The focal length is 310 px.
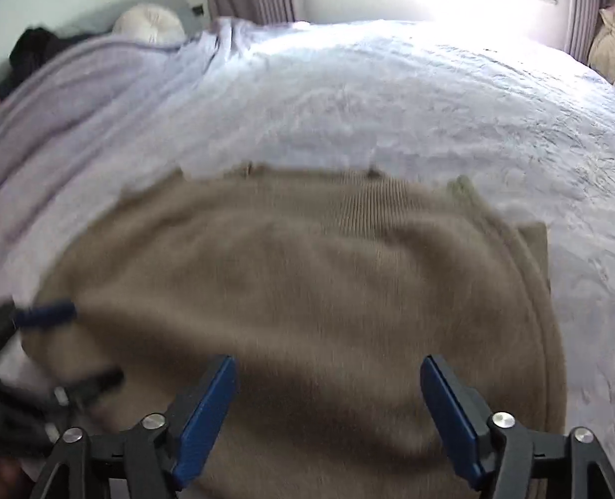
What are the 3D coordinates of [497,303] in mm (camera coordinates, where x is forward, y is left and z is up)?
(161, -117, -31)

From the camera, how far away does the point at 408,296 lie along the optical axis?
0.190 meters

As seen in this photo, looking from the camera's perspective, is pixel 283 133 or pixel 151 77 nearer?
pixel 283 133

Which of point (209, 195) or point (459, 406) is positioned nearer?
point (459, 406)

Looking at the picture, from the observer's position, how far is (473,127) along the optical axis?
350 mm

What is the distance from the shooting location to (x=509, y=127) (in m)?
0.339

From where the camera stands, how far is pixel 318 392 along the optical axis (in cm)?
15.4

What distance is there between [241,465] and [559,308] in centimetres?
23.9

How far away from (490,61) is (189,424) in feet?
2.907

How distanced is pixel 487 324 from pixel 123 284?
11.50 inches

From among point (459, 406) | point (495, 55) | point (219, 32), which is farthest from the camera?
point (219, 32)

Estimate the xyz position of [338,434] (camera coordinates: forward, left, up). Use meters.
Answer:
(0.142, -0.016, -0.099)

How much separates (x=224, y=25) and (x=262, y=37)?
0.195 meters

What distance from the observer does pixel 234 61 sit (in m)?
0.903

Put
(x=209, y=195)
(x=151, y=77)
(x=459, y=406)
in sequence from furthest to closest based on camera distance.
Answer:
(x=151, y=77) → (x=209, y=195) → (x=459, y=406)

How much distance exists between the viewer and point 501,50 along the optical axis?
2.198 ft

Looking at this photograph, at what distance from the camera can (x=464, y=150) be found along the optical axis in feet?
1.042

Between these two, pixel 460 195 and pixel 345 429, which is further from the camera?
pixel 460 195

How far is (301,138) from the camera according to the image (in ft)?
1.305

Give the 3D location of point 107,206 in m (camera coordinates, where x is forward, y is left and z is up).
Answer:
(0.401, 0.309, 0.074)

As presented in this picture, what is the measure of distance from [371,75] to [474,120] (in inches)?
10.69

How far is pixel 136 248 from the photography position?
0.916 ft

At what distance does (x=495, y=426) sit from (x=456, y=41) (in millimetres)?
1082
